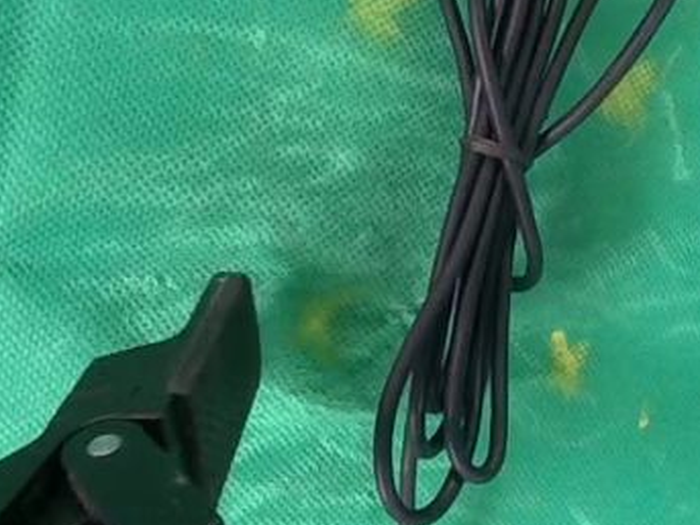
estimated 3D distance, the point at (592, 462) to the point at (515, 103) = 3.5 in
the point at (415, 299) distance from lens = 6.9 in
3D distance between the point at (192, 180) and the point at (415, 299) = 1.9 in
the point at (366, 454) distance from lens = 7.1 in
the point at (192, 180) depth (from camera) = 6.3 in
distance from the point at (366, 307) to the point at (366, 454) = 1.2 in
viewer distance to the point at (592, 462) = 7.7 in
